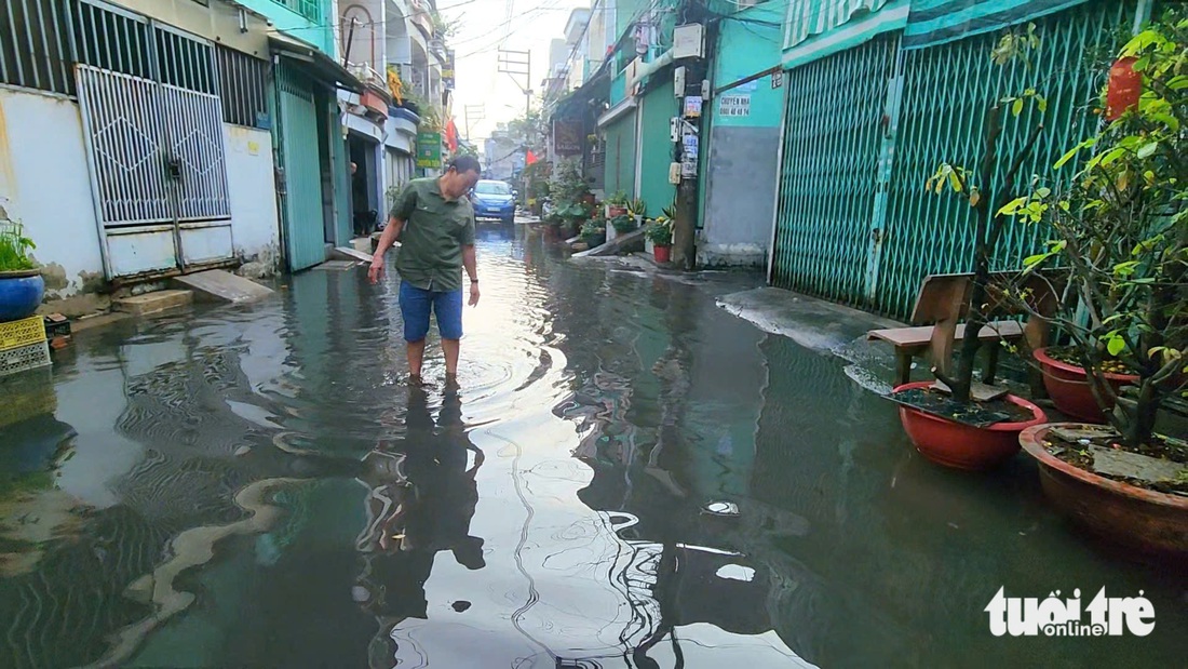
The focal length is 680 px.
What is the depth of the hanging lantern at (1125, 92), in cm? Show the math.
Edge pixels: (1124, 56), (1118, 118)
Real size ~ 29.5 cm
Size in pixels = sqrt((1124 - 1118)**2 + (118 - 56)**2) = 62 px
Depth = focal length * real size / size in pixels = 680 * 29.5 / 62 = 323.5 cm
